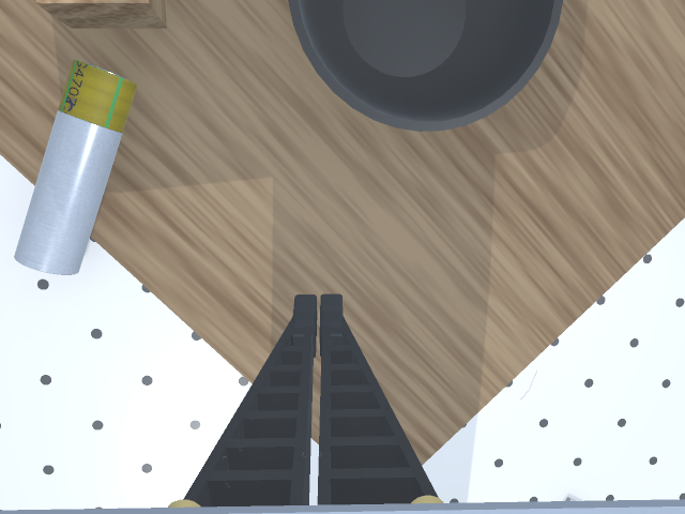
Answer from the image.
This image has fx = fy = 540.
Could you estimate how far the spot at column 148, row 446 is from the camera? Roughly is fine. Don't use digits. Nine inches
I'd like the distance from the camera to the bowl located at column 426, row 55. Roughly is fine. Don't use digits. Eight inches
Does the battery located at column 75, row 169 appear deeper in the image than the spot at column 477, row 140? No
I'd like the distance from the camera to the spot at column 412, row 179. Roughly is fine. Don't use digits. Eight inches
